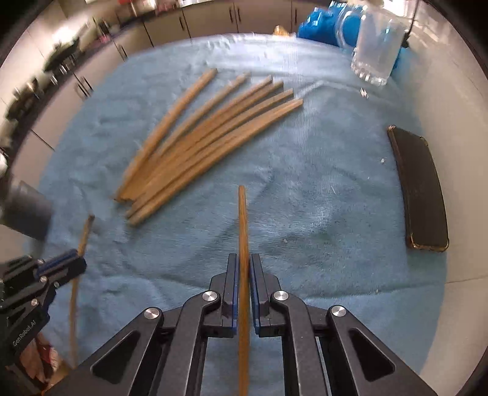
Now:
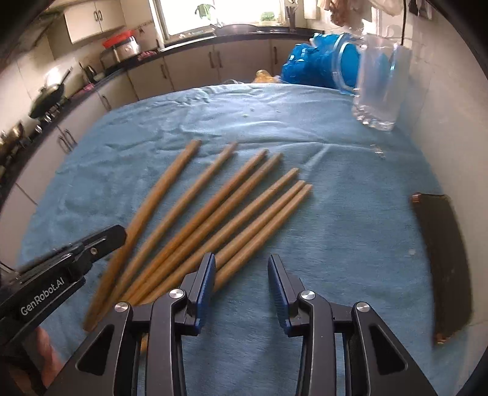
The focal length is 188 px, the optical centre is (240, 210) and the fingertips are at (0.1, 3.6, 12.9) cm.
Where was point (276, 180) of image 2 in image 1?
[277, 94]
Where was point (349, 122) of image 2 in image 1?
[344, 72]
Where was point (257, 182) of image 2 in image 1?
[263, 96]
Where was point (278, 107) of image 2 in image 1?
[287, 54]
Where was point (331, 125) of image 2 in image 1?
[328, 70]
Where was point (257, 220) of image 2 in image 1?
[261, 115]
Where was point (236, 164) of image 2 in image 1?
[249, 85]
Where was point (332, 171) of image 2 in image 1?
[321, 97]
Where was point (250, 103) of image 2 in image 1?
[264, 50]
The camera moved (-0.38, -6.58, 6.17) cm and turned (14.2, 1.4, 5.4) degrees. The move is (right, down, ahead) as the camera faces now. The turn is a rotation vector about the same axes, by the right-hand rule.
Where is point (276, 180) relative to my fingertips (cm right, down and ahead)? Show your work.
Same point in image 1: (277, 94)
Lens distortion: too large to triangulate
Depth ≈ 17.1 cm
Right of the camera = (x - centre x) * depth / focal length = (276 - 240) * 17.1 / 188 = 3.3 cm
Down from the camera = (y - centre y) * depth / focal length = (180 - 210) * 17.1 / 188 = -2.7 cm
From the fingertips = (right, down, depth) - fingertips = (3.3, -2.7, 17.1) - (0.1, 3.6, 12.9) = (3.2, -6.3, 4.2) cm
Is that point where the fingertips would close? no
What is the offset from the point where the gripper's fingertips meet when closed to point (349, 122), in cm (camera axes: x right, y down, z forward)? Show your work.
Same point in image 1: (344, 72)
Lens distortion: too large to triangulate
Depth ≈ 22.0 cm
Right of the camera ≈ 16.0 cm
Down from the camera ≈ -12.9 cm
From the fingertips = (right, down, depth) - fingertips = (16.0, -12.9, 22.0) - (0.1, 3.6, 12.9) = (15.9, -16.5, 9.1) cm
Is that point where the fingertips would close? no
